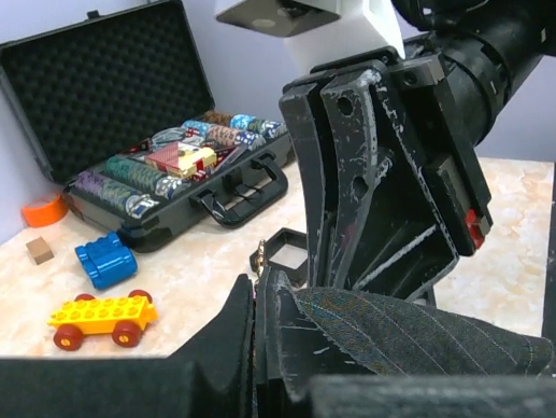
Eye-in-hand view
Operator: How far does pixel (216, 279) lie from the point of view of this shot? No need to be exact.
Robot: Approximately 54cm.
Operator: How far does pixel (133, 246) lie from the point of view of this shot? No need to be exact.
Robot: Approximately 60cm.
Operator: How far does pixel (554, 50) lie from the point of view of this shot? No need to be exact.
Robot: Approximately 25cm.
Operator: How far does pixel (89, 75) lie from the point of view of this shot? No need to be exact.
Robot: Approximately 71cm.
Operator: How far does pixel (385, 214) lie from the point of view of this shot? No need to be exact.
Robot: Approximately 21cm.
Operator: How far does pixel (189, 153) lie from the point of view of this shot? No need to be exact.
Robot: Approximately 69cm.
Operator: Estimate the true distance between pixel (216, 279) and pixel (189, 153). No need to be exact.
Robot: Approximately 23cm.
